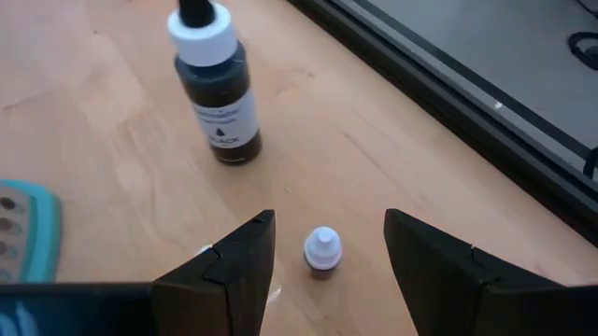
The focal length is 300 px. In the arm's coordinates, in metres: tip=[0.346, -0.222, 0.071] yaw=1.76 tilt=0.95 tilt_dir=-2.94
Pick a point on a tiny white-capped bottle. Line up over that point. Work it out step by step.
Tiny white-capped bottle: at (322, 249)
Going straight down, the gripper lands at: (322, 266)
Gap right in the picture: about 0.000 m
Gap up in the picture: about 0.006 m
Picture right, in the arm's axes = (cos(yaw), sin(yaw)) = (cos(1.76), sin(1.76)) = (-0.188, 0.982)
Picture up, in the arm's axes = (-sin(yaw), cos(yaw)) = (-0.982, -0.188)
Move = gap right * picture right + gap up * picture up = 0.000 * (-0.188, 0.982) + 0.006 * (-0.982, -0.188) = (-0.006, -0.001) m
Target = tip + move = (0.346, -0.222) + (-0.006, -0.001) = (0.340, -0.223) m
Distance to move = sqrt((-0.006)^2 + (-0.001)^2) = 0.006 m
Lined up before moving (within 0.02 m)? 0.006 < 0.02, so yes
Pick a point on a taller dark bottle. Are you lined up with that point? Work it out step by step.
Taller dark bottle: at (219, 91)
Going straight down, the gripper lands at: (322, 266)
Gap right in the picture: about -0.050 m
Gap up in the picture: about 0.064 m
Picture right, in the arm's axes = (cos(yaw), sin(yaw)) = (cos(1.76), sin(1.76)) = (-0.188, 0.982)
Picture up, in the arm's axes = (-sin(yaw), cos(yaw)) = (-0.982, -0.188)
Move = gap right * picture right + gap up * picture up = -0.050 * (-0.188, 0.982) + 0.064 * (-0.982, -0.188) = (-0.053, -0.061) m
Target = tip + move = (0.346, -0.222) + (-0.053, -0.061) = (0.293, -0.283) m
Distance to move = sqrt((-0.053)^2 + (-0.061)^2) = 0.081 m
Lined up (within 0.02 m)? 0.081 >= 0.02, so no
